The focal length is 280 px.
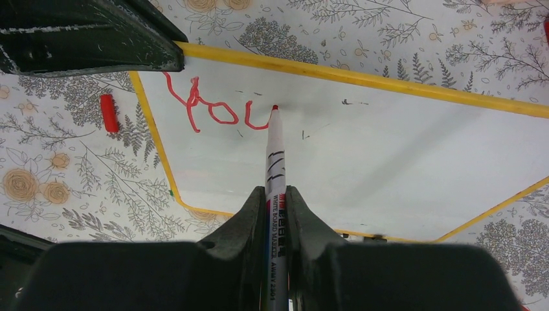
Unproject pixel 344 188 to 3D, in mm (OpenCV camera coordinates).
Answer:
(59, 26, 246)

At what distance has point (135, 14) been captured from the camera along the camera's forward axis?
131 millimetres

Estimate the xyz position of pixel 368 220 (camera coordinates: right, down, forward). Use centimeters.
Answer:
(9.6, 6.5, 29.4)

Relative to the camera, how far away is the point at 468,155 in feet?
0.620

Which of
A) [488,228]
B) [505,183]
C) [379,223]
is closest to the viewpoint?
[505,183]

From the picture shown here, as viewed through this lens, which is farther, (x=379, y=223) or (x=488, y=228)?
(x=488, y=228)

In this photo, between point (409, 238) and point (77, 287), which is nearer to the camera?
point (77, 287)

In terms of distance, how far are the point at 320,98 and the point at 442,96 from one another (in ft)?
0.218

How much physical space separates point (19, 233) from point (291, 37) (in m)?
0.397

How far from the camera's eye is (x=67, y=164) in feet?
1.061

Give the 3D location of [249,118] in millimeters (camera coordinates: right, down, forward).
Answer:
(-18, -27, 185)

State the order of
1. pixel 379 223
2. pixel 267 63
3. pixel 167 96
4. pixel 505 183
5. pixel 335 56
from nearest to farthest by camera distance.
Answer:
pixel 267 63 < pixel 167 96 < pixel 505 183 < pixel 379 223 < pixel 335 56

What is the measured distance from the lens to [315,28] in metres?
0.312

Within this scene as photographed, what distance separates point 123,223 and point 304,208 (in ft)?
1.003

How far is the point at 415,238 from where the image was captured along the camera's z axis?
0.313 meters

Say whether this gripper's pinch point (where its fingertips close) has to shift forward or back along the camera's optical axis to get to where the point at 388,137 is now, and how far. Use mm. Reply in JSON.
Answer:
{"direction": "forward", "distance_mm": 35}

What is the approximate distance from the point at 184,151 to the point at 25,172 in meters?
0.242

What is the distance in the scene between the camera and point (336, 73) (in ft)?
0.494

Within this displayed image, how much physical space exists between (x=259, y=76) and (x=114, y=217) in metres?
0.284

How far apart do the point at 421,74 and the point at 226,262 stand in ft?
1.150

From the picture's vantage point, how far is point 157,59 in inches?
5.71

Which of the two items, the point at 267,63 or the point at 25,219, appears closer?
the point at 267,63

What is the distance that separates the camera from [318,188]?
0.821ft

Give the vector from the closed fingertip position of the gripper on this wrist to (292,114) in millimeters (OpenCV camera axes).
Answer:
(10, -46, 28)

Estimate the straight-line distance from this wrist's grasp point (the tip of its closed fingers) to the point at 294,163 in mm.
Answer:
76

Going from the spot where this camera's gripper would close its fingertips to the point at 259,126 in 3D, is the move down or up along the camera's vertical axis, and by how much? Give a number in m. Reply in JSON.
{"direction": "up", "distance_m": 0.040}

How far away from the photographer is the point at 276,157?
0.468 ft
